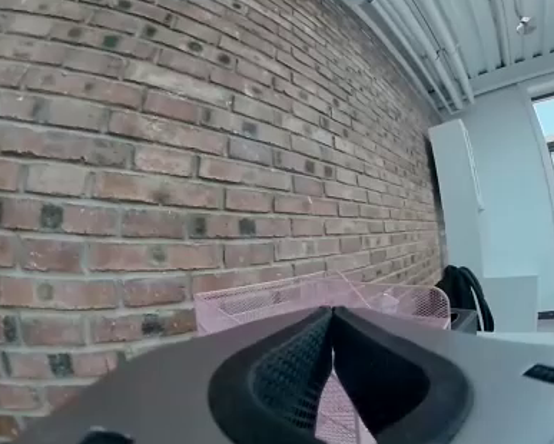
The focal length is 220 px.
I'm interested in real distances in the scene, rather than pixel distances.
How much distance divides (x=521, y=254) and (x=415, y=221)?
5.605ft

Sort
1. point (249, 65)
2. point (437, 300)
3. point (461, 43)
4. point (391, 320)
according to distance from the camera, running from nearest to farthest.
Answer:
1. point (391, 320)
2. point (437, 300)
3. point (249, 65)
4. point (461, 43)

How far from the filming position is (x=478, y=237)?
102.4 cm

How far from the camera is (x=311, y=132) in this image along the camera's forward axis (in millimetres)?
626

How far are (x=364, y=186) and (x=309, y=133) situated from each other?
0.311m

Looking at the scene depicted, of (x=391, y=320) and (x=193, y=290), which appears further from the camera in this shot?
(x=193, y=290)

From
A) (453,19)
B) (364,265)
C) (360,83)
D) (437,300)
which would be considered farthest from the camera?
(453,19)

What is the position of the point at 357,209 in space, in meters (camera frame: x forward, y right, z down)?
(0.724, 0.281, -0.041)

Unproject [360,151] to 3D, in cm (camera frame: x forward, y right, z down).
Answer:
(77.5, 32.1, -28.1)

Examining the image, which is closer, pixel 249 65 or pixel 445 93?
pixel 249 65

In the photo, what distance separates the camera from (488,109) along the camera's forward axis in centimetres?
151.8

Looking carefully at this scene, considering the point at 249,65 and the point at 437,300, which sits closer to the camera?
the point at 437,300

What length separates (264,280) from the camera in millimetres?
495

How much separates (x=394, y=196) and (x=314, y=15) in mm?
936

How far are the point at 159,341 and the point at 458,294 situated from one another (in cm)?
107.6

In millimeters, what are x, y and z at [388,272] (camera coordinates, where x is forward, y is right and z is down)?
(811, 454, 223)

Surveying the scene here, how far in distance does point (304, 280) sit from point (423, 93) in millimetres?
2281

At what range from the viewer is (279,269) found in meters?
0.521

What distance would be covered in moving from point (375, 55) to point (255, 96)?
3.610 feet

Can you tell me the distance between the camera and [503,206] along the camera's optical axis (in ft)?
4.825

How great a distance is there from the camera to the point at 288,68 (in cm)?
59.2

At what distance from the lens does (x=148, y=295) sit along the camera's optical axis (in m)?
0.362

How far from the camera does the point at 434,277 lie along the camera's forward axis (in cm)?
115.1
